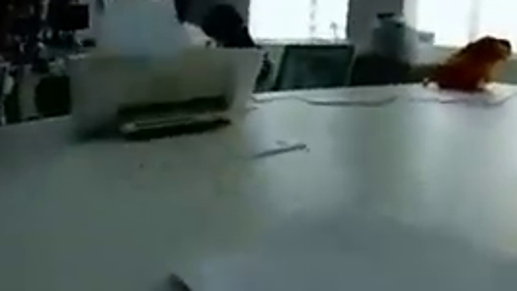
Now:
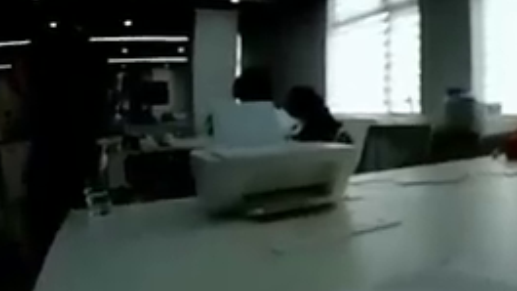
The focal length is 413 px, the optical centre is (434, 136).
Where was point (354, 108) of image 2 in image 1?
[277, 33]
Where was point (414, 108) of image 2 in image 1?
[339, 34]
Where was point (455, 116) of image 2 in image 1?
[383, 42]
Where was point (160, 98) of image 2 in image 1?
[82, 23]
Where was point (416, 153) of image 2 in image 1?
[336, 76]
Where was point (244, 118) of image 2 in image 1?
[136, 21]
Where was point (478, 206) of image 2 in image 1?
[403, 133]
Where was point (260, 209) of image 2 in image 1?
[133, 125]
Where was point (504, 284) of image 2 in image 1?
[460, 242]
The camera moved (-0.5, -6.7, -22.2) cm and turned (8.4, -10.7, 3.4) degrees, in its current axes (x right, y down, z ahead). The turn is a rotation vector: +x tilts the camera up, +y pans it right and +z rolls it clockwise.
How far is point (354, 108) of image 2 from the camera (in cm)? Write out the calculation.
Same point in image 1: (277, 33)
Lens distortion: too large to triangulate
Depth by eye: about 449.2 cm
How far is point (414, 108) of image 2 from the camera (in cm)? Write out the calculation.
Same point in image 1: (339, 34)
Lens distortion: small
Without the rotation = (339, 34) rotated by (-8.4, 10.7, -3.4) degrees = (415, 102)
Shift in y = 102 - 108 = -6 px, too small to triangulate
Depth by eye: about 380.8 cm
